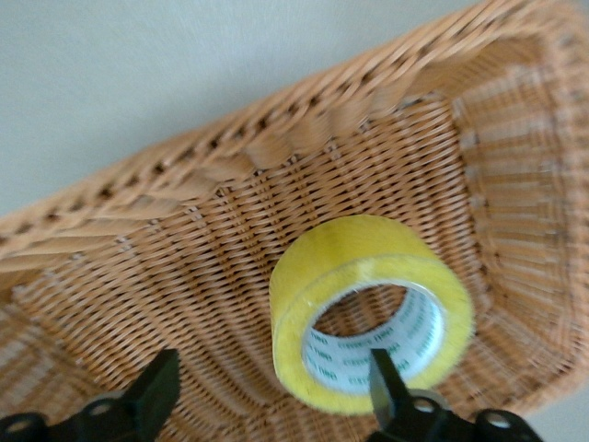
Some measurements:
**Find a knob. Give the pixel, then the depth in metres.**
No knob visible

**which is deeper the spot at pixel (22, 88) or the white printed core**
The white printed core

